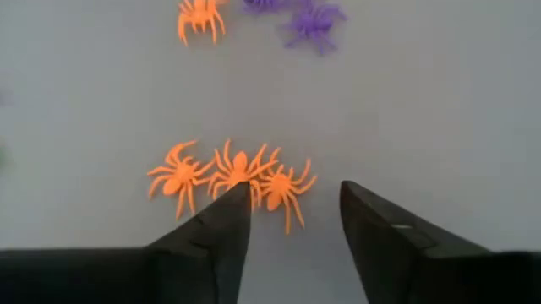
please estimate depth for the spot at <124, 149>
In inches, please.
Estimated at 5.1 inches.
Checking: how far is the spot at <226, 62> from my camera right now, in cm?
Maybe 13.5 centimetres.
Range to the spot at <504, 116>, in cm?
11.9 centimetres or so.
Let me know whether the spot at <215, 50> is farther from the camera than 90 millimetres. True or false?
true
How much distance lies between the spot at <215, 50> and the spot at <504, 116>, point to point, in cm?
It's about 13.6 centimetres.
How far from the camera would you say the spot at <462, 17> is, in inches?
About 5.1 inches.
